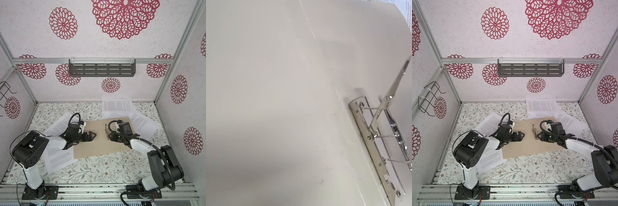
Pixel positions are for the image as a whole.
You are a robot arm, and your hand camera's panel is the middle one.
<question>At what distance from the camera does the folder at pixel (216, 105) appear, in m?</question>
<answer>0.110 metres</answer>
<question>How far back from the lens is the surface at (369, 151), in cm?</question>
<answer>17.5 centimetres</answer>
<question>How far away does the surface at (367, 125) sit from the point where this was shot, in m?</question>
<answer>0.183 metres</answer>
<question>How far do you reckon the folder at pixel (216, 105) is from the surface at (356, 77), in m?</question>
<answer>0.127 metres</answer>
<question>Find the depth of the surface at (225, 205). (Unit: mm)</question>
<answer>95 millimetres</answer>
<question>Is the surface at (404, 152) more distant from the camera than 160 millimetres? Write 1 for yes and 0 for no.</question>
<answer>1</answer>
